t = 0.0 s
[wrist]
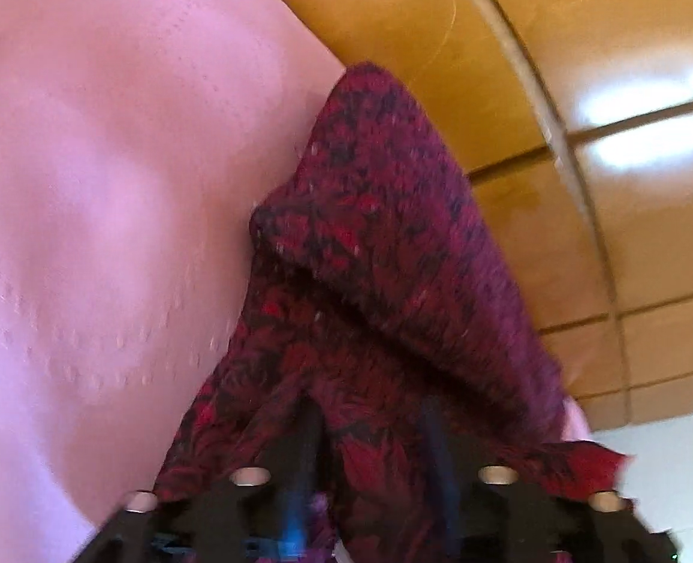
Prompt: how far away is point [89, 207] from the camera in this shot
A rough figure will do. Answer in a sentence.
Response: The distance from the camera to point [89, 207] comes out to 0.11 metres.

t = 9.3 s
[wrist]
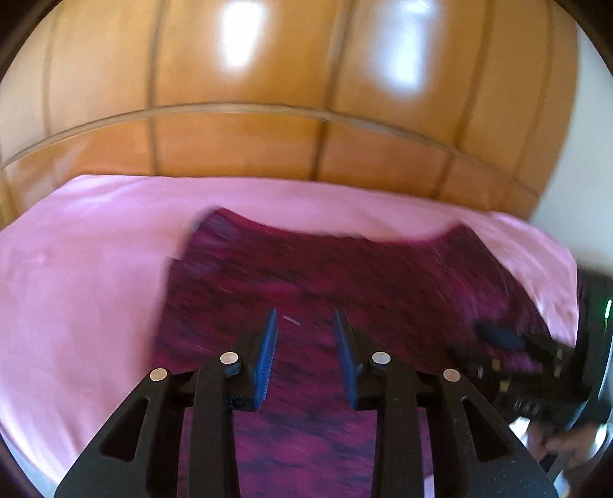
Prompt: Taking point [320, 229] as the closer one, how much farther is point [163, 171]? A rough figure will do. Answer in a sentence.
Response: How much farther point [163, 171] is than point [320, 229] from the camera: 0.10 metres.

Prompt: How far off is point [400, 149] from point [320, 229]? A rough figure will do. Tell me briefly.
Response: Point [320, 229] and point [400, 149] are 0.35 metres apart.

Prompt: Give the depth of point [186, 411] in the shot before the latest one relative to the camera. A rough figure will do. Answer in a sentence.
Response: The image puts point [186, 411] in the shot before the latest one at a depth of 0.12 metres.

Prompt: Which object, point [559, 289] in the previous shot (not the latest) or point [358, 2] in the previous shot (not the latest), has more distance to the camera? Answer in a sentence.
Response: Of point [559, 289] in the previous shot (not the latest) and point [358, 2] in the previous shot (not the latest), the more distant from the viewpoint is point [559, 289] in the previous shot (not the latest).

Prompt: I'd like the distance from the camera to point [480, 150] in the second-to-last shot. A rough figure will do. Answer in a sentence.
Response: The depth of point [480, 150] in the second-to-last shot is 0.43 metres.

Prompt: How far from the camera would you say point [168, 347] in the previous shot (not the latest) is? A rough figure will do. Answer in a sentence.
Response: The camera sees point [168, 347] in the previous shot (not the latest) at a depth of 0.13 metres.

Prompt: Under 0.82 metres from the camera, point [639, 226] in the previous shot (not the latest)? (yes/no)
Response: yes

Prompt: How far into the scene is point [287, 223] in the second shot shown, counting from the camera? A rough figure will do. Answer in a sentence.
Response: The distance from the camera to point [287, 223] in the second shot shown comes out to 0.37 metres.

